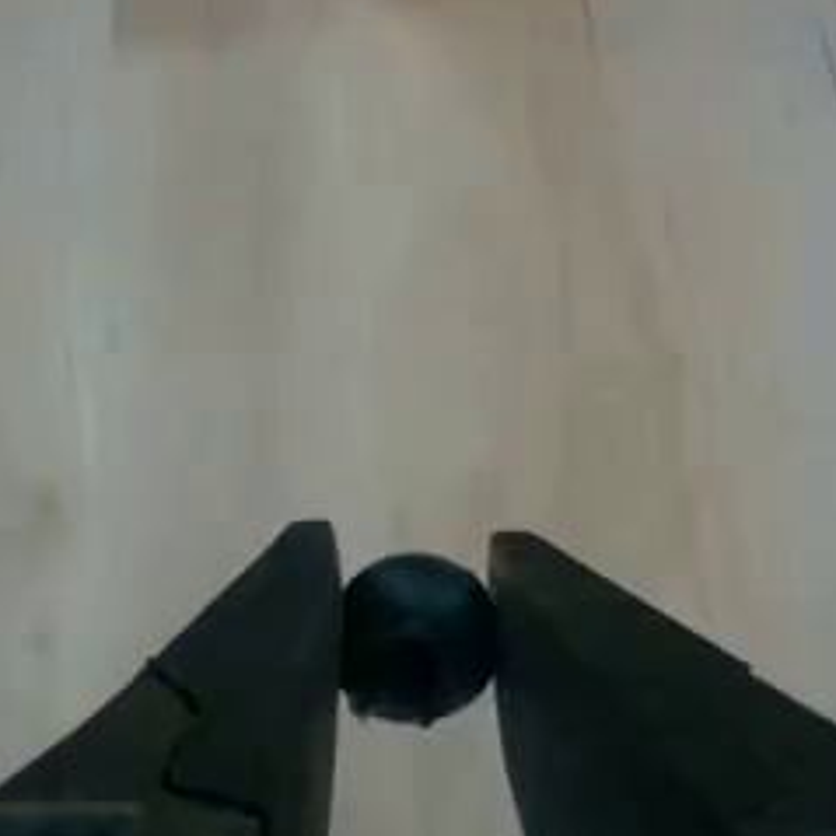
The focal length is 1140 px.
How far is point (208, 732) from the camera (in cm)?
6.6
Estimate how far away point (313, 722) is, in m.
0.075
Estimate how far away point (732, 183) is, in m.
0.192
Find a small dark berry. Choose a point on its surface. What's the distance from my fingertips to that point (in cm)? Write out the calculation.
Where the fingertips would meet: pixel (415, 577), depth ≈ 11.0 cm
Small dark berry: pixel (414, 634), depth ≈ 9.8 cm
Ahead = object depth − fingertip depth = 9.8 − 11.0 = -1.2 cm
Right of the fingertips ≈ -0.1 cm
Down from the fingertips ≈ 0.3 cm
Straight-line distance = √(ahead² + right² + down²) = √((-1.2)² + (-0.1)² + 0.3²) = 1.2 cm
